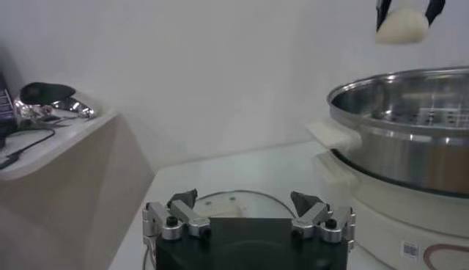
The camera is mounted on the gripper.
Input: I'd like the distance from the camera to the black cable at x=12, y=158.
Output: 41 centimetres
